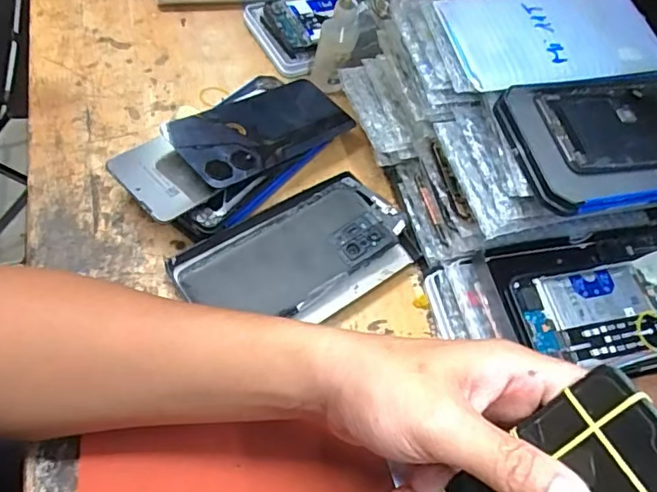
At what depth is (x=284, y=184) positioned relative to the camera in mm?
448

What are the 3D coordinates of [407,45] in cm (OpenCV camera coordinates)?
(5.7, -14.5, 37.5)

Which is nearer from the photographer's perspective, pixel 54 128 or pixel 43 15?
pixel 54 128

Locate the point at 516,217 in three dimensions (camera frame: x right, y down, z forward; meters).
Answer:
(0.123, -0.019, 0.348)

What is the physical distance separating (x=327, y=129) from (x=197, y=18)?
204 mm

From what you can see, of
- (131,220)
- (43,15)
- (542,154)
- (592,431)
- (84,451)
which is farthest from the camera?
(43,15)

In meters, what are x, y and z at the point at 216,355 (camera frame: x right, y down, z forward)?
(-0.058, 0.056, 0.276)

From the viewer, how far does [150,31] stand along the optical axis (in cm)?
50.1

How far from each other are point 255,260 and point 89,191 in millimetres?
141

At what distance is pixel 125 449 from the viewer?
32.3cm

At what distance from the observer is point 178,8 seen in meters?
0.52

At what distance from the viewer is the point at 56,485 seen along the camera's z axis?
311 mm

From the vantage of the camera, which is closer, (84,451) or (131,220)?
(84,451)

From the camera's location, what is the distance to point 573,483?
0.22m

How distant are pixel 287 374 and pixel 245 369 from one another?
0.073 ft

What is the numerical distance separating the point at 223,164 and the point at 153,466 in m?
0.20

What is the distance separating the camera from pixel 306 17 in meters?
0.52

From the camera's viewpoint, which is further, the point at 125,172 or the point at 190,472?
the point at 125,172

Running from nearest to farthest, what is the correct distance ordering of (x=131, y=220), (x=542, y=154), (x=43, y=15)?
(x=542, y=154) < (x=131, y=220) < (x=43, y=15)

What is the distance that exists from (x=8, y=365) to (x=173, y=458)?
0.365 feet

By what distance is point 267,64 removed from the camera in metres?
0.51

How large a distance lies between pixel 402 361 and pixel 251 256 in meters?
0.18

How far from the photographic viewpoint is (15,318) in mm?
276
